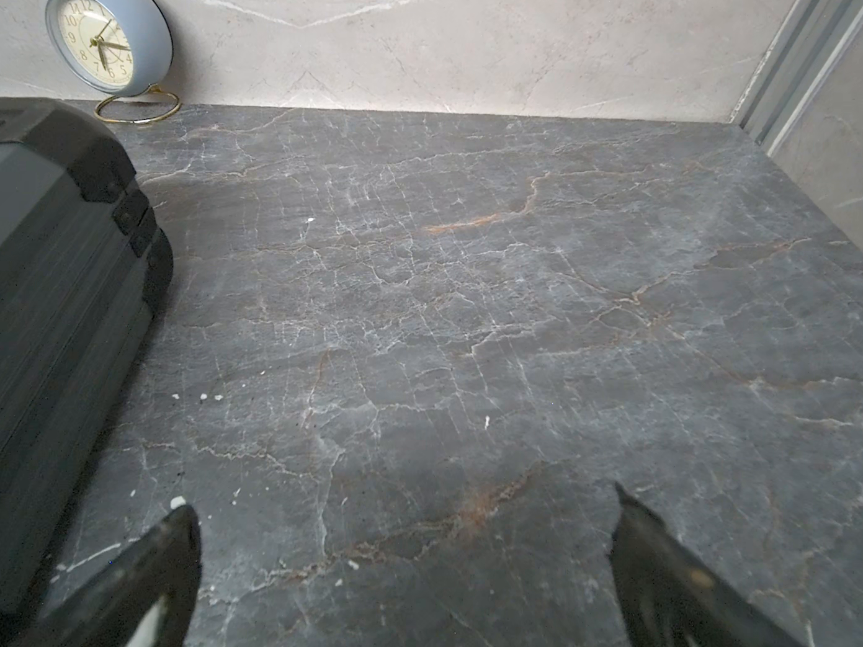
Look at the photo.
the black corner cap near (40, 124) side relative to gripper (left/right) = left
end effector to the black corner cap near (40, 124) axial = 0.112 m
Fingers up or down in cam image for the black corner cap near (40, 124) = up
